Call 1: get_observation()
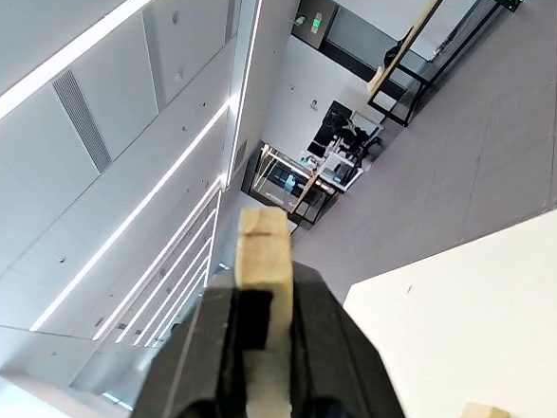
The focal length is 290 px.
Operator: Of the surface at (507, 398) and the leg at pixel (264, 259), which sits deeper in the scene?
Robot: The surface at (507, 398)
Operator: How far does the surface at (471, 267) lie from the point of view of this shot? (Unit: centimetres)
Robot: 44.2 cm
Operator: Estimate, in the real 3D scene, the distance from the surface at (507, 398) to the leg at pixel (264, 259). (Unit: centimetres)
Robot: 36.3 cm
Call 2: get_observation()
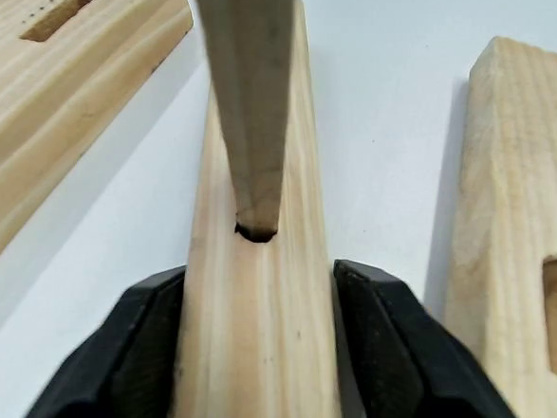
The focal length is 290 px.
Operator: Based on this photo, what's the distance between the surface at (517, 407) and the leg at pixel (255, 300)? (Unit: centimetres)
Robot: 6.8 cm
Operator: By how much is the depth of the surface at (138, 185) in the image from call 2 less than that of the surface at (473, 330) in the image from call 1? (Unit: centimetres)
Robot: 24.1 cm
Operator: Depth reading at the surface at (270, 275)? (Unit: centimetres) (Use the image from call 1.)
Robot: 6.7 cm
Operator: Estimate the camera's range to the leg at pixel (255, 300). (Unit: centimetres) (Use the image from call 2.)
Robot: 7.3 cm
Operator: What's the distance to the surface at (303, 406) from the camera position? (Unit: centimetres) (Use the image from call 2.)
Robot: 6.3 cm
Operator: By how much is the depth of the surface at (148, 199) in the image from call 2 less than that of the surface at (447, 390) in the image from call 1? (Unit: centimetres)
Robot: 22.4 cm
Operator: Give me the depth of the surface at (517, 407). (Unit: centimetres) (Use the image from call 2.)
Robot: 6.4 cm
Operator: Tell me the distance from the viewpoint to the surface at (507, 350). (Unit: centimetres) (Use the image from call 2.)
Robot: 7.1 cm
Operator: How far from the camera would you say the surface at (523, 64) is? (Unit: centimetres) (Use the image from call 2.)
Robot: 14.1 cm
